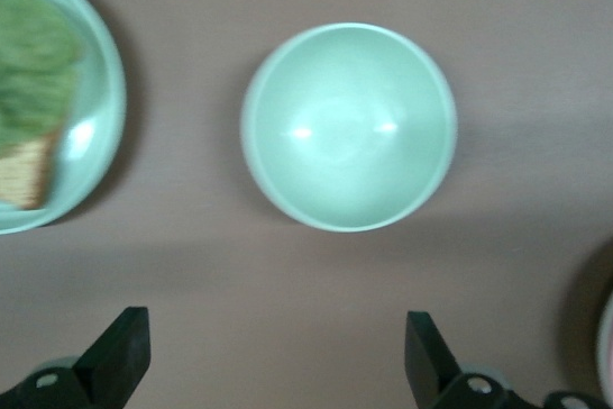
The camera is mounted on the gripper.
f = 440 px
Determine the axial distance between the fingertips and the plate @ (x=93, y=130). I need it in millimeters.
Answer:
about 163 millimeters
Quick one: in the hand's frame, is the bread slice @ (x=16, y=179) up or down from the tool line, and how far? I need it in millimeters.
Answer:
up by 43 millimeters
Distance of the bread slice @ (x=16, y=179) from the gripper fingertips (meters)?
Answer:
about 0.250 meters
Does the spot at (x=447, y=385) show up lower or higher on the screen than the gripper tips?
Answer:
lower
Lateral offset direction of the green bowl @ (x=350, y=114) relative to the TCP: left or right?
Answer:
right
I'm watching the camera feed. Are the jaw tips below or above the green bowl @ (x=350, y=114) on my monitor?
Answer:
below
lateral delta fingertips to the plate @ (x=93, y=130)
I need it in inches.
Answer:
left by 5.8 inches
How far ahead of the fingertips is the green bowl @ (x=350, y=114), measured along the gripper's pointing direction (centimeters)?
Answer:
about 16.9 centimeters
